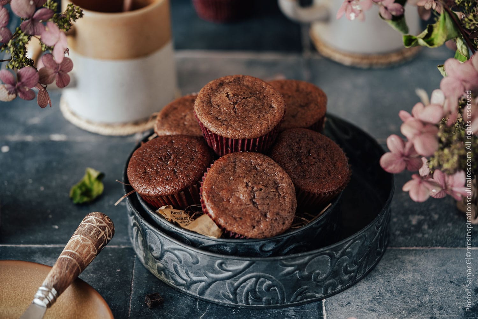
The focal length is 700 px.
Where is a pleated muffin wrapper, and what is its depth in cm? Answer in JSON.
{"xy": [239, 144], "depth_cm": 51.7}
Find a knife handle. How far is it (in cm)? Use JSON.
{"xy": [76, 255], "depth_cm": 49.1}
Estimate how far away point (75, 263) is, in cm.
48.7
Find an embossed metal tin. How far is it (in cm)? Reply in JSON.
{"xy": [292, 267], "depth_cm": 49.2}
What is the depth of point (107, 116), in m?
0.69
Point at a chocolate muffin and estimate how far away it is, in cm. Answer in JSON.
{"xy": [248, 195], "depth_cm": 49.8}
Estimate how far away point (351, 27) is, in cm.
76.7
